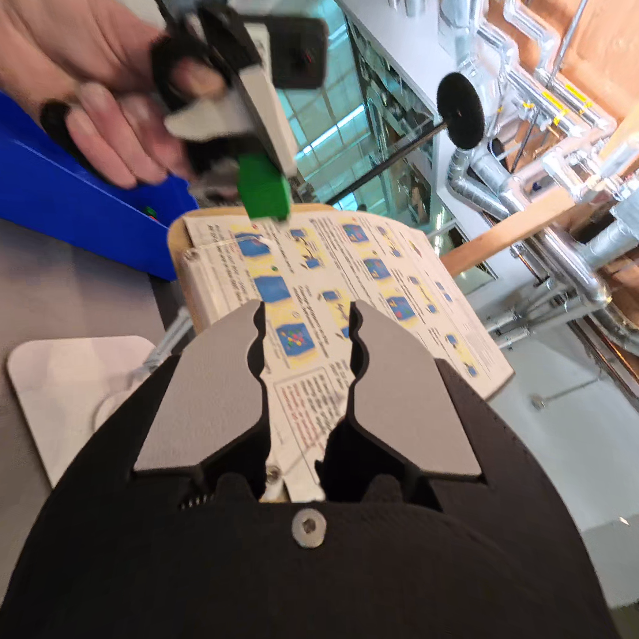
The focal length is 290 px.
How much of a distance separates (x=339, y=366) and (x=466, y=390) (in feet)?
0.65

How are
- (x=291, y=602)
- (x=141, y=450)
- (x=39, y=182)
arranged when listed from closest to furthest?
1. (x=291, y=602)
2. (x=141, y=450)
3. (x=39, y=182)

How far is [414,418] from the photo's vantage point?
2.92 inches

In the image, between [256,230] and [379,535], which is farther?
[256,230]

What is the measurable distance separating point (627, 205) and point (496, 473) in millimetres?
2742

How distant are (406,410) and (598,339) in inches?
181.65

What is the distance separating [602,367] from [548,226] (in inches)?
83.26

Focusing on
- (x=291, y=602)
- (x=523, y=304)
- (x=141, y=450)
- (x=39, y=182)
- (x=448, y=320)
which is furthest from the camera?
(x=523, y=304)

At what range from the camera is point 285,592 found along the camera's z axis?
42 mm

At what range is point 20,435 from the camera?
228 mm

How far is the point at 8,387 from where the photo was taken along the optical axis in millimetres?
237

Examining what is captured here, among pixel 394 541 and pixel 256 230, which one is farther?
pixel 256 230

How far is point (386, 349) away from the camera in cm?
9.8

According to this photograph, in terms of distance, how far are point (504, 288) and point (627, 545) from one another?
5330 millimetres

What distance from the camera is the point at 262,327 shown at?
0.12 m

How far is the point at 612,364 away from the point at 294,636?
4.68 metres

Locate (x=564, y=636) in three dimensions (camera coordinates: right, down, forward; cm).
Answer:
(3.3, 4.2, 4.0)

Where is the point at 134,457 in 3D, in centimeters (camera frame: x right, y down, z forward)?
(-4.0, 3.0, 6.2)

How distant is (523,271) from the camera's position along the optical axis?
141.86 inches

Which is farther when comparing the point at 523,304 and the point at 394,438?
the point at 523,304

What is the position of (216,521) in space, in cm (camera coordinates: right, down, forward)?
(-1.8, 3.4, 4.9)

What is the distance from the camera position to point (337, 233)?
36.9 centimetres

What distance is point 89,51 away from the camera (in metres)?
0.16
